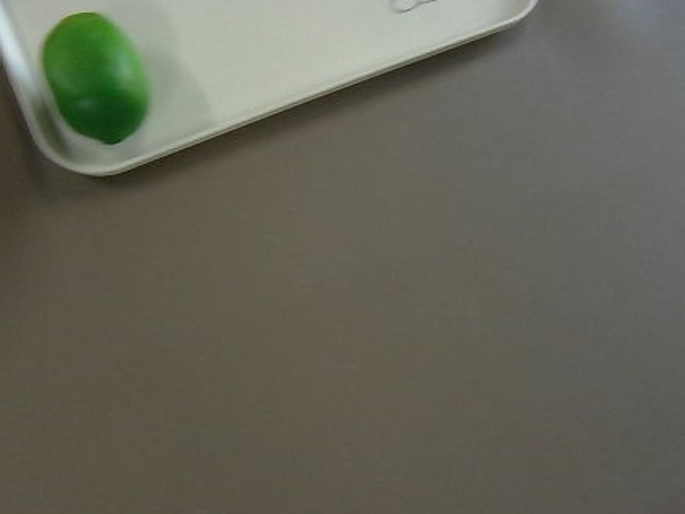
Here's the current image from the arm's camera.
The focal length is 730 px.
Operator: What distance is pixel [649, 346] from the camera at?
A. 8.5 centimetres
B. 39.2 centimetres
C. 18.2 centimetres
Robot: B
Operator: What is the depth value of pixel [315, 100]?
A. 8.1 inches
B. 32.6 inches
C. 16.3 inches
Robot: C
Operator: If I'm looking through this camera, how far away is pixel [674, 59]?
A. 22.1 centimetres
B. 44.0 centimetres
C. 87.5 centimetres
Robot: B
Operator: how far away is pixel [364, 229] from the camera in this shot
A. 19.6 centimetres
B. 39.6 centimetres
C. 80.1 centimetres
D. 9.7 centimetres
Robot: B
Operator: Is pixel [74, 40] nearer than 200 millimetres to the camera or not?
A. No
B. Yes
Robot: A
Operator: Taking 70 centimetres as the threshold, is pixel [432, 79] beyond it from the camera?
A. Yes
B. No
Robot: B
